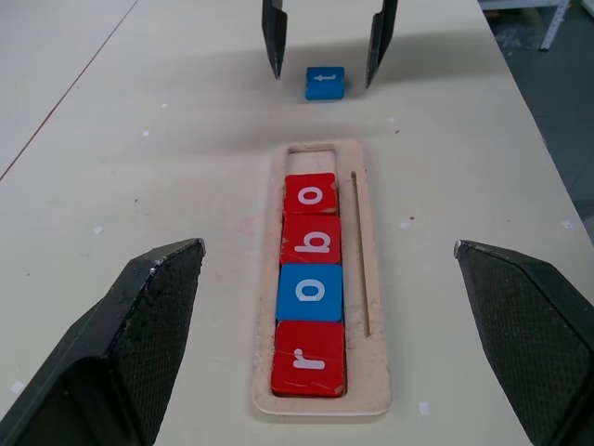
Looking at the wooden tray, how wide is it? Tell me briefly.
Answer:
Around 5.7 cm, I'd say.
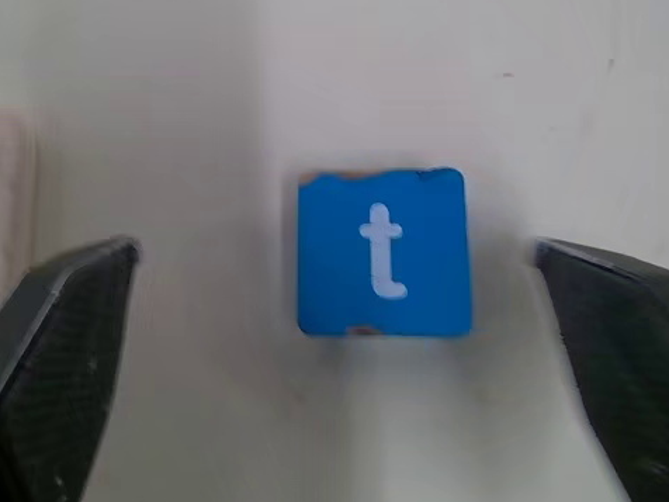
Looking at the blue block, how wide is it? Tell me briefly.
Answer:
Around 3.0 cm, I'd say.
